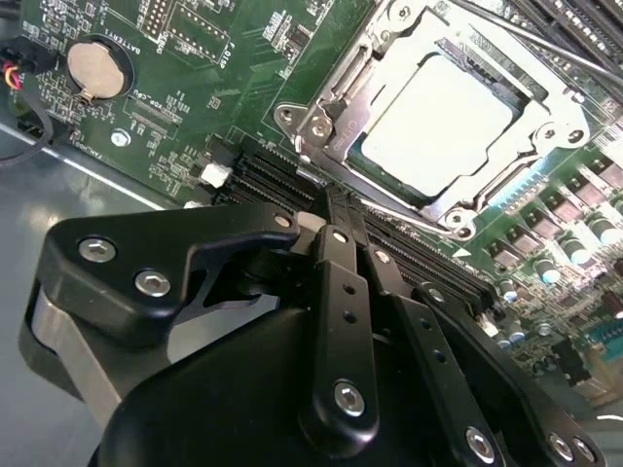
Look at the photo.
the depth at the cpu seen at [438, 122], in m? roughly 0.137 m
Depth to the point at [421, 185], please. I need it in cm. roughly 15.3 cm
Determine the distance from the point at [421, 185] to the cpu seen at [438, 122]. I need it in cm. roughly 2.6 cm
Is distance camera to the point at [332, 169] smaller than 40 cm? yes
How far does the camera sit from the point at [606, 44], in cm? roughly 12.4 cm
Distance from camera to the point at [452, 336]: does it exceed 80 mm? yes
